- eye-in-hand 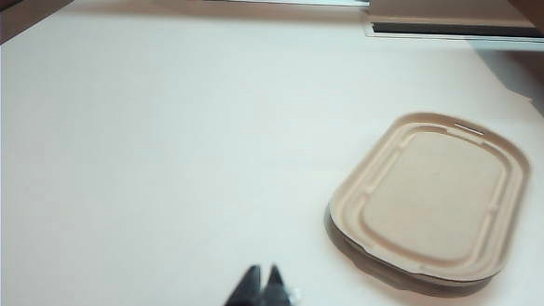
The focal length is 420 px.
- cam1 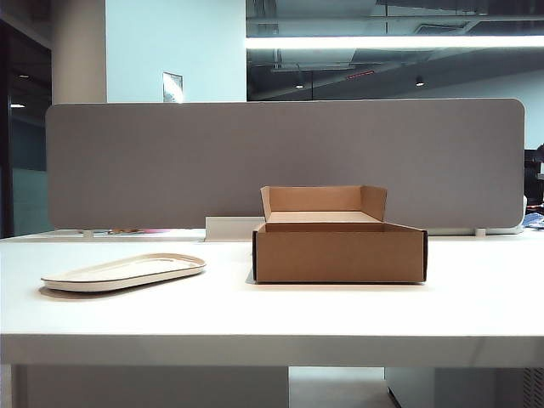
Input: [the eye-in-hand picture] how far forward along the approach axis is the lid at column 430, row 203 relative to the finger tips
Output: approximately 18.7 cm
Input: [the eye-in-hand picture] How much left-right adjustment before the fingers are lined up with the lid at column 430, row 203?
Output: 10.3 cm right
